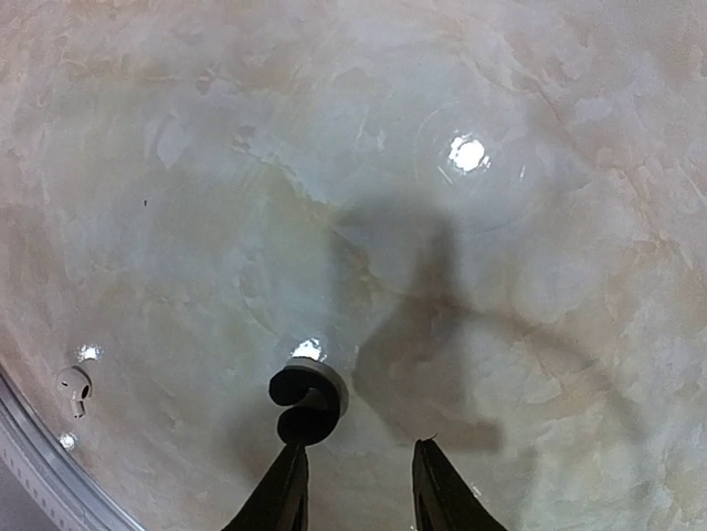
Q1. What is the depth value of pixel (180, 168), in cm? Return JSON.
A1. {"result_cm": 12.2}

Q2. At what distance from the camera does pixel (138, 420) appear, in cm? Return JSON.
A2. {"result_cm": 14.5}

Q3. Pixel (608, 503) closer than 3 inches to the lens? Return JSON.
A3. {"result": false}

